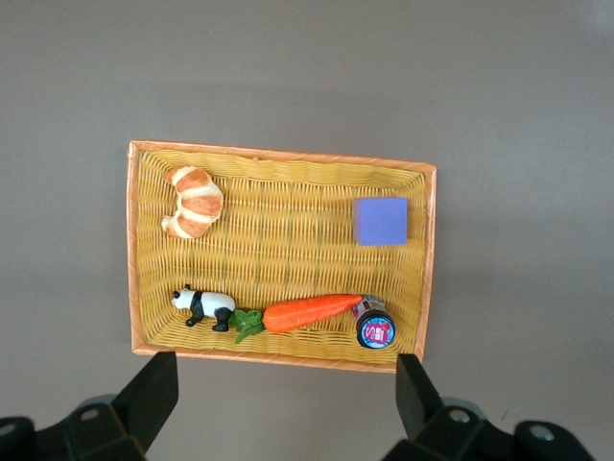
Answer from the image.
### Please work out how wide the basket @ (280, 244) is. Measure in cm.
~27.8 cm.

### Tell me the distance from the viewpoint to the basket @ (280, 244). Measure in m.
~0.543 m.

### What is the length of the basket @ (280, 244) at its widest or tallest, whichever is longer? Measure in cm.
~39.7 cm.

